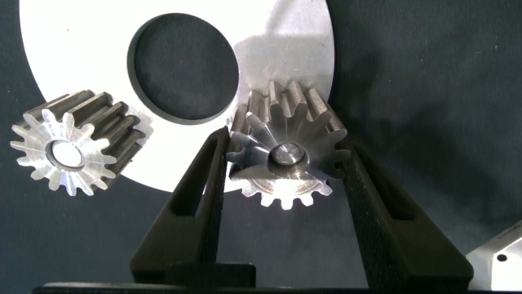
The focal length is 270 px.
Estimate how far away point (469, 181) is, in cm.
16.9
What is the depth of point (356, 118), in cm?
14.6
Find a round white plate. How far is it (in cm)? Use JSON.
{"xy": [81, 49], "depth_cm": 11.8}
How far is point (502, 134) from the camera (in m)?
0.154
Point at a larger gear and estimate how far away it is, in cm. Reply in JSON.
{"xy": [280, 159], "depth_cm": 10.8}
